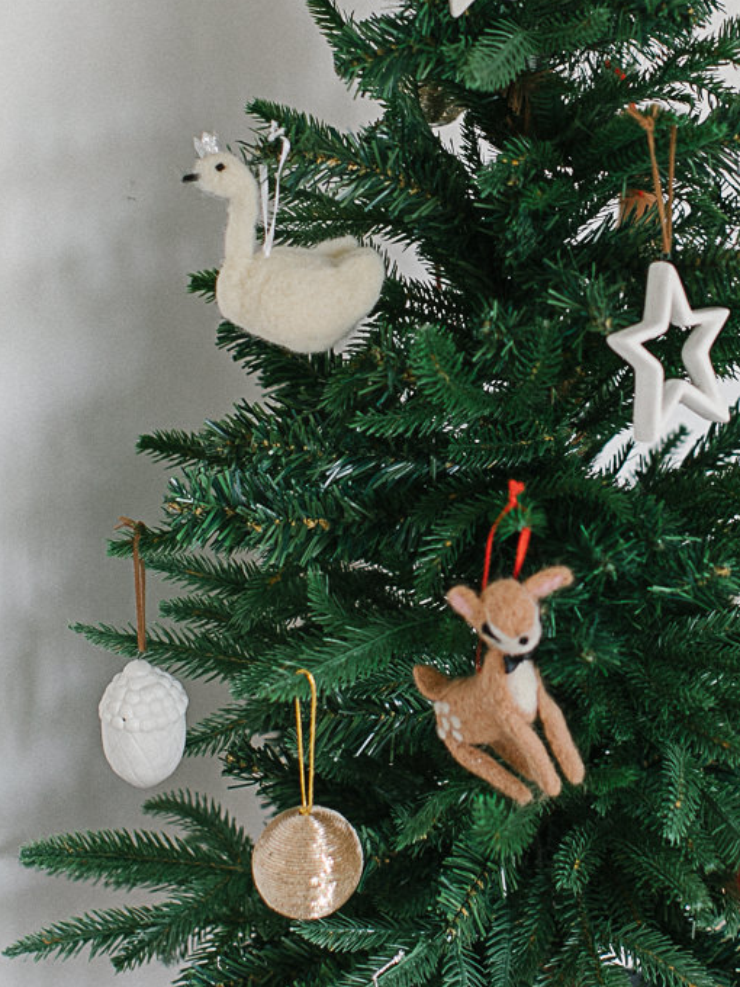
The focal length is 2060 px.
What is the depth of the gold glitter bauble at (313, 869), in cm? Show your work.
Edge pixels: (314, 805), (314, 919)
True size ≈ 5.1 cm
Size in the image = 919 - 805 = 114 px
Distance from the camera = focal length · true size / size in the image = 2060 · 5.1 / 114 = 92.2 cm
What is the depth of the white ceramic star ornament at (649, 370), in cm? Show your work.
Edge pixels: (656, 260), (656, 442)
True size ≈ 7.7 cm
Size in the image = 442 - 260 = 182 px
Distance from the camera = focal length · true size / size in the image = 2060 · 7.7 / 182 = 87.2 cm
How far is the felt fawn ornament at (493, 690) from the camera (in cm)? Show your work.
Edge pixels: (515, 580), (517, 803)
True size ≈ 9.3 cm
Size in the image = √((517 - 515)² + (803 - 580)²) = 223 px
Distance from the camera = focal length · true size / size in the image = 2060 · 9.3 / 223 = 85.9 cm
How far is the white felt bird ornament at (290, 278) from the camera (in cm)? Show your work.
Edge pixels: (183, 177), (372, 309)
True size ≈ 10.4 cm
Size in the image = √((372 - 183)² + (309 - 177)²) = 231 px
Distance from the camera = focal length · true size / size in the image = 2060 · 10.4 / 231 = 92.7 cm
